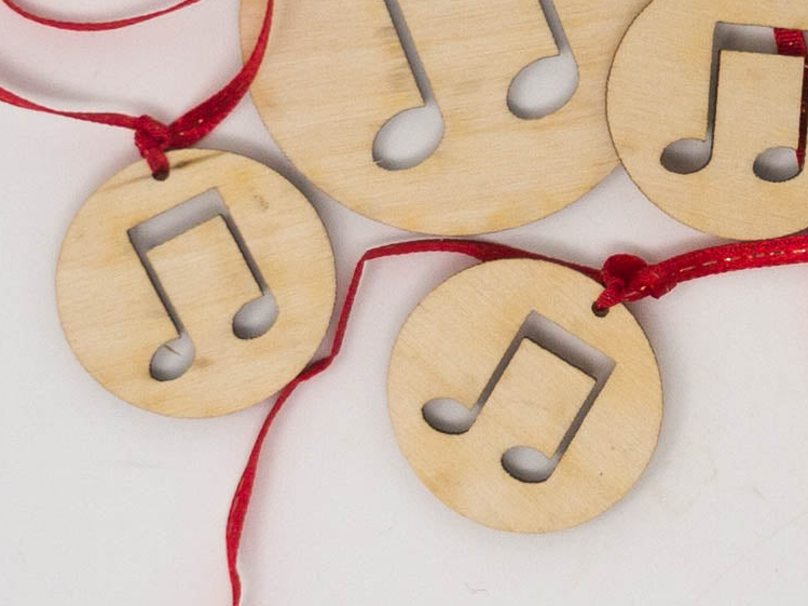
The round wooden pendant at (455, 26) is at a depth of 206 millimetres.
From the viewpoint of this photo, point (660, 146) is 203 millimetres away.
Looking through the camera, the music note cutout at (524, 83) is about 209 millimetres away.
Relative to the camera, the eighth note cutout at (704, 146) sits at a depth of 208 millimetres.
The distance from the camera to point (605, 77) comes out to 206 millimetres.
